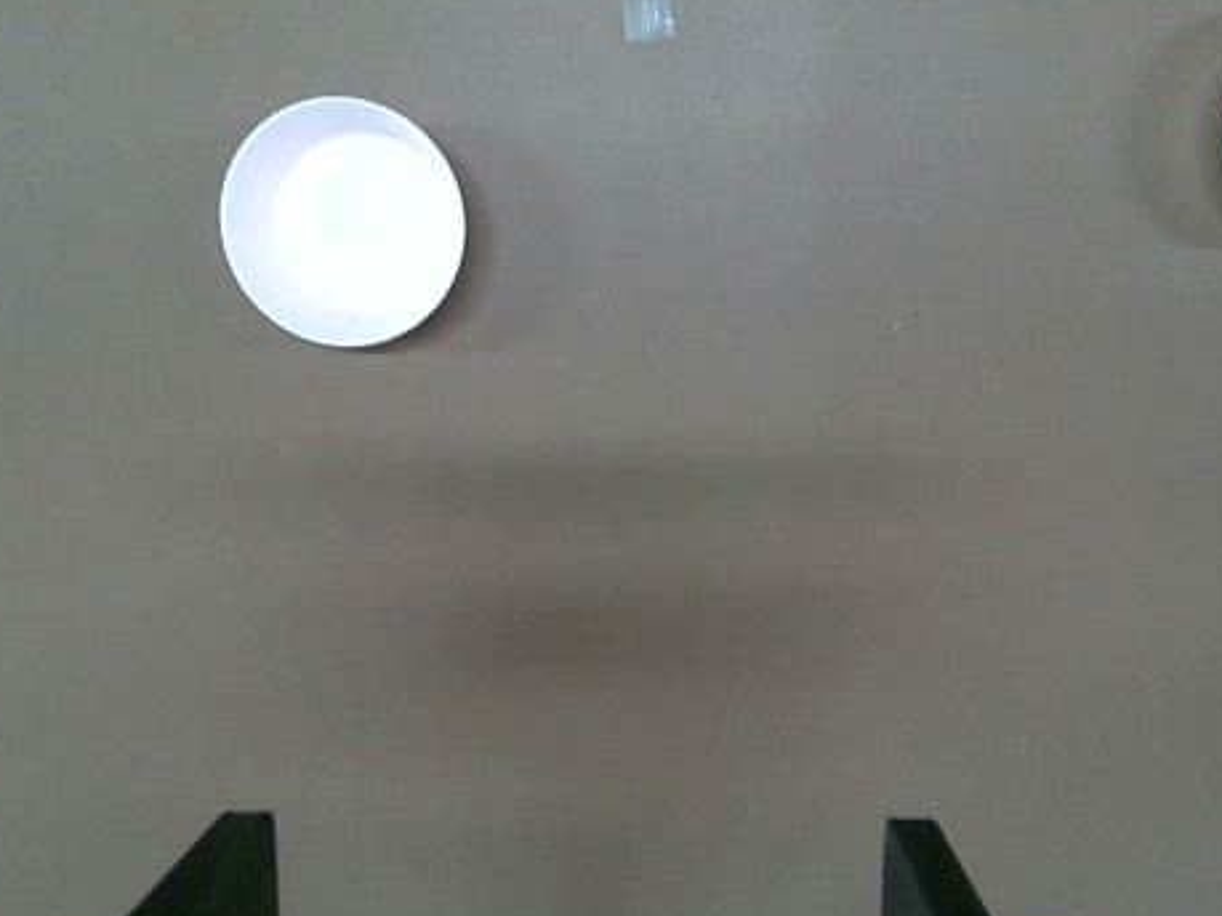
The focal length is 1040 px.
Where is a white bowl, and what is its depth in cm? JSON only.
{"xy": [342, 209], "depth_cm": 54.1}
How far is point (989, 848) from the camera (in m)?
0.624
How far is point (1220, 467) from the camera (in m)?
0.572
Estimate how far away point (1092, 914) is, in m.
0.634
